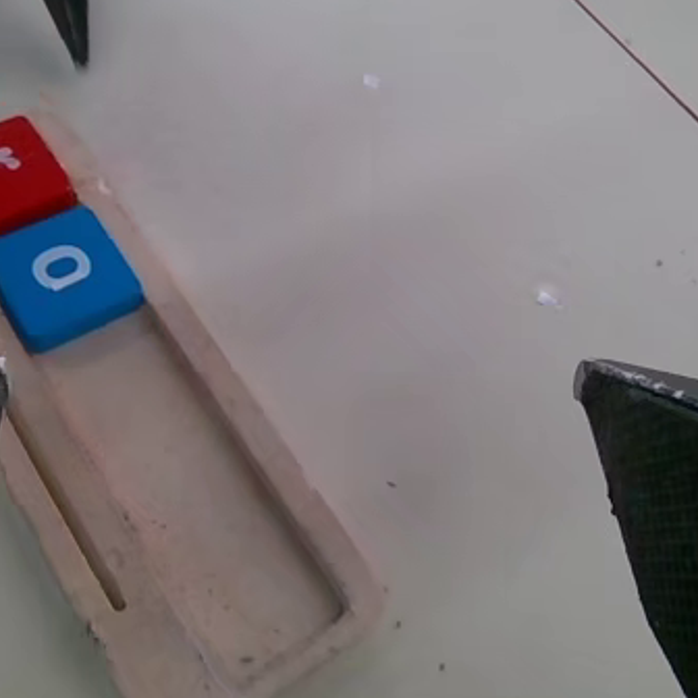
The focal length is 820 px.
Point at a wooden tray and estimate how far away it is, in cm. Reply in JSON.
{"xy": [212, 572], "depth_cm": 17.8}
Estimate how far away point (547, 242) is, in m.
0.24
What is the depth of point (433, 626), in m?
0.18
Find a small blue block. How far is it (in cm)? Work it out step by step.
Pixel: (61, 277)
Edges: (2, 305), (117, 247)
Size in pixels = √((117 − 2)² + (305 − 247)²) = 129 px
Actual size ≈ 3.3 cm
Depth = focal length × actual size / size in pixels = 820 × 3.3 / 129 = 21.0 cm
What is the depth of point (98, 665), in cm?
17.0
